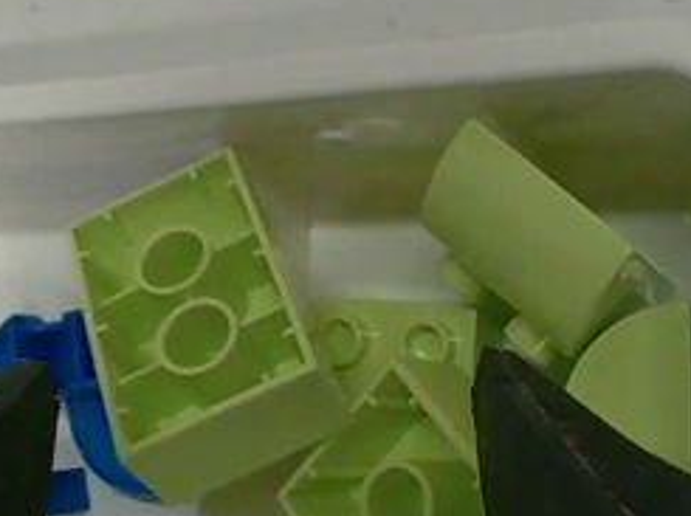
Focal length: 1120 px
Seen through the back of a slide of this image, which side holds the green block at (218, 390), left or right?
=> Right.
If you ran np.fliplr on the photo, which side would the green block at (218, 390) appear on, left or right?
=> Right.
